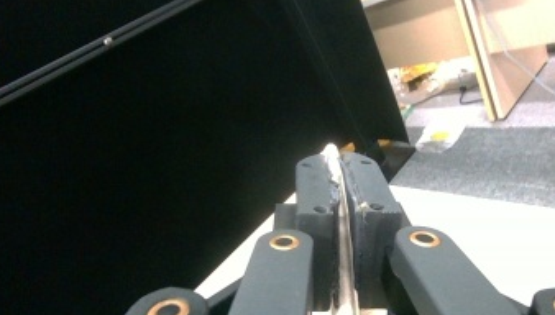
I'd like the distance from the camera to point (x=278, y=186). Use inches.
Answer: Roughly 58.6 in from the viewpoint.
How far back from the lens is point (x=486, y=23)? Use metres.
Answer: The depth is 1.372 m.
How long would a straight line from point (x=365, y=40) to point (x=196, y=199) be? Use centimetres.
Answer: 87.8 cm
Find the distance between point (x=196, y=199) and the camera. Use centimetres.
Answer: Close to 129.9 cm.
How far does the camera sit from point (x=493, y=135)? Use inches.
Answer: About 59.2 in.
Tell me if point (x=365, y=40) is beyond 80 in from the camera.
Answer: no
